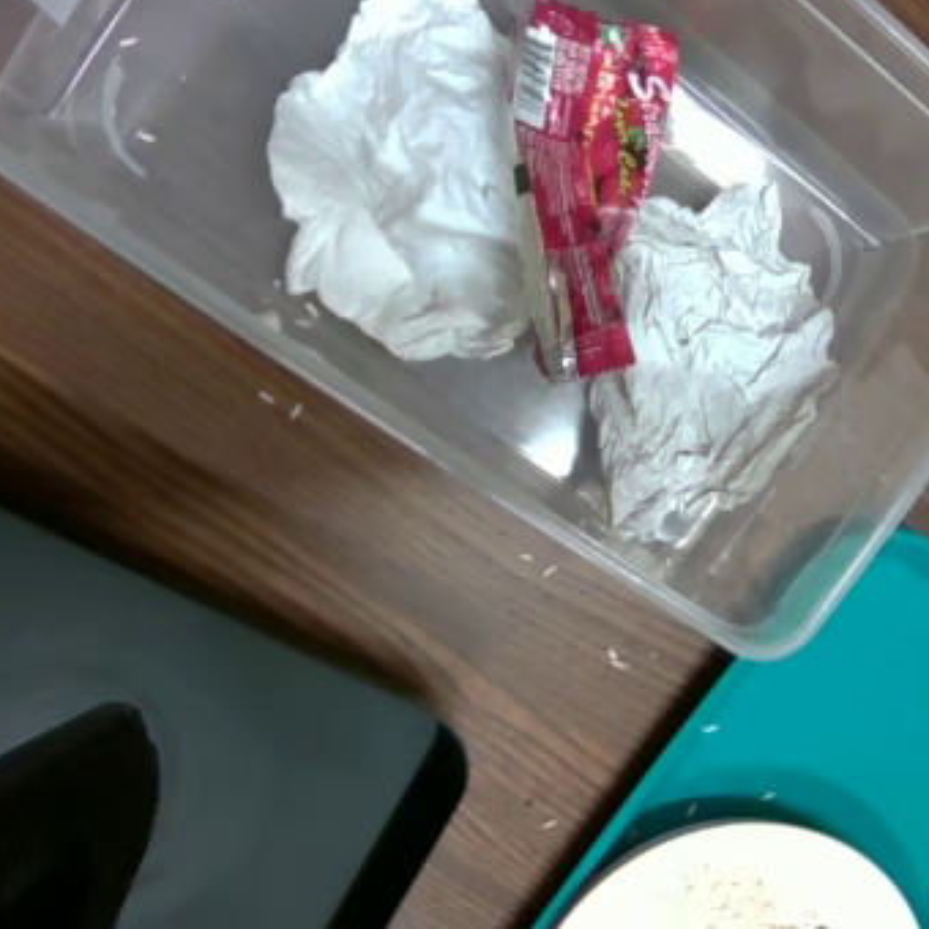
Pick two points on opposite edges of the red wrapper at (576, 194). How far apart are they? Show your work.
True size ≈ 13.2 cm
Endpoints: (549, 375), (603, 24)
Size in the image = √((603 - 549)² + (375 - 24)²) = 355 px
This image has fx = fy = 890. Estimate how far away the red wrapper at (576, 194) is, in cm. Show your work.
Depth = focal length · true size / size in the image = 890 · 13.2 / 355 = 33.1 cm
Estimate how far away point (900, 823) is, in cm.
41.1
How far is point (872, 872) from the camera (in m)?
0.391
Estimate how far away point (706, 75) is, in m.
0.355
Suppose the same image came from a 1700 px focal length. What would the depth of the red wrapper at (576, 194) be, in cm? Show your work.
Depth = focal length · true size / size in the image = 1700 · 13.2 / 355 = 63.2 cm
